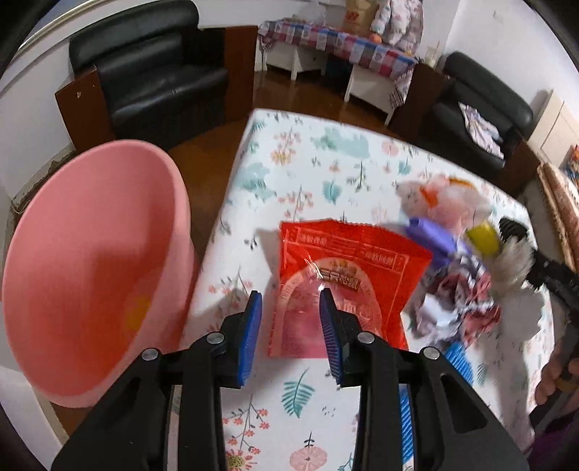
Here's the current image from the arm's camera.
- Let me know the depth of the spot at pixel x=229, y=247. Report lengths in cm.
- 14.7 cm
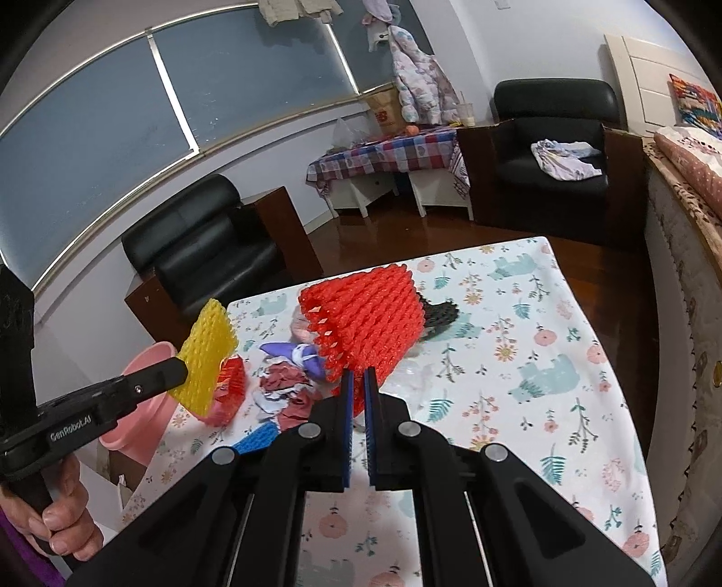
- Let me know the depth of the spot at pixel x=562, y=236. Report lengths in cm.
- 100.0 cm
